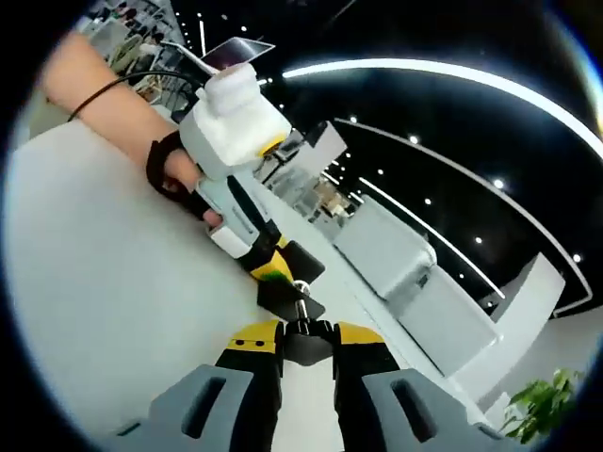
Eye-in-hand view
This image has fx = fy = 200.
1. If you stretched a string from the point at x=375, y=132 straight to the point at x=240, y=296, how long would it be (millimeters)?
approximately 4448 mm
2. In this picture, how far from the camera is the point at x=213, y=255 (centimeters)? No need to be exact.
approximately 16 cm
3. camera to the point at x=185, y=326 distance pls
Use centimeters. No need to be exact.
approximately 8 cm
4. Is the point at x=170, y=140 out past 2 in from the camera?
yep
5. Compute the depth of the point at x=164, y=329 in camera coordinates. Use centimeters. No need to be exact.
approximately 7 cm
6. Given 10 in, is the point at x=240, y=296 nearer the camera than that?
yep
